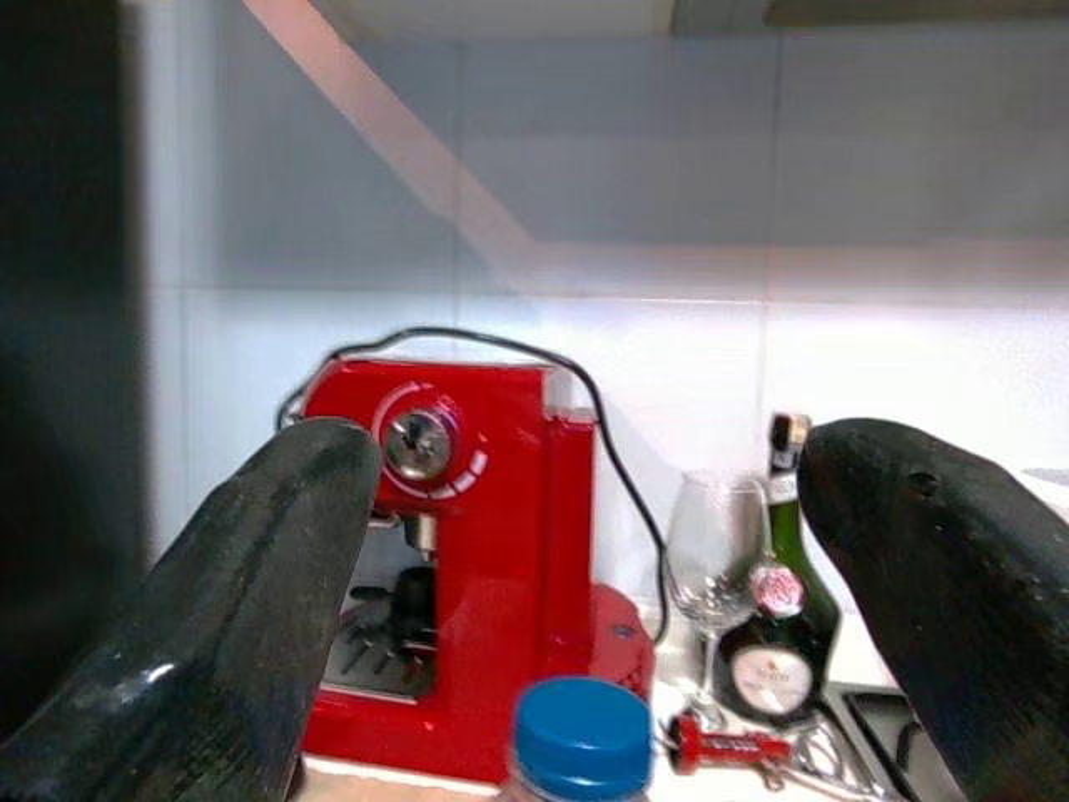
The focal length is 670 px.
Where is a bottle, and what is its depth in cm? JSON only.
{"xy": [580, 739], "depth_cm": 14.7}
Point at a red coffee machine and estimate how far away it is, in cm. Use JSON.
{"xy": [473, 602], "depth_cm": 42.8}
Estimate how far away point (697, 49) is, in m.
0.592
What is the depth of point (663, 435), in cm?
60.6
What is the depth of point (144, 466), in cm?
64.3
